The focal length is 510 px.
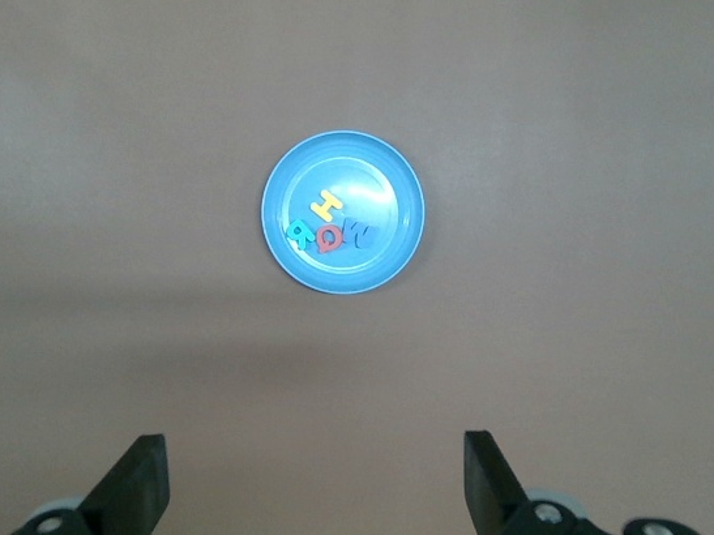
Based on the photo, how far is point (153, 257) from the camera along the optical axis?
0.635 meters

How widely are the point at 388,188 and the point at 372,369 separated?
0.760 ft

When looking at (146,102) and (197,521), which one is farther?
(197,521)

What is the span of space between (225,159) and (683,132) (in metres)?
0.576

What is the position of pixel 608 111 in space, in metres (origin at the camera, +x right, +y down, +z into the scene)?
(0.314, -0.195, 0.627)

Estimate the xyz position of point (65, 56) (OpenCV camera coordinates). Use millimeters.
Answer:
(-361, -261, 610)

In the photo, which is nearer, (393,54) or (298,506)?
(393,54)

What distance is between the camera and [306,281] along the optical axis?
61.9 centimetres

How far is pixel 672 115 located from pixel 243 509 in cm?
74.6

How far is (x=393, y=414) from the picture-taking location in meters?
0.658

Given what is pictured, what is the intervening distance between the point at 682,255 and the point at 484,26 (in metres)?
0.382

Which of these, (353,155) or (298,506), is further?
(298,506)

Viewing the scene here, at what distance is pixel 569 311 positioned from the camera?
0.649m

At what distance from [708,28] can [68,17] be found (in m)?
0.791

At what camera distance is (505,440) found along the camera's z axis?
66.3 centimetres

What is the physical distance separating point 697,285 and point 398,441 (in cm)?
43.4

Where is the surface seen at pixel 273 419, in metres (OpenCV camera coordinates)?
(-0.109, 0.197, 0.656)

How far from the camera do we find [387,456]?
0.662 meters

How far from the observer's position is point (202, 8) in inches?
23.91

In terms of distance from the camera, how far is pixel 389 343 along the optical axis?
0.650 m

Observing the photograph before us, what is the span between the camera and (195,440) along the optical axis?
2.154 feet
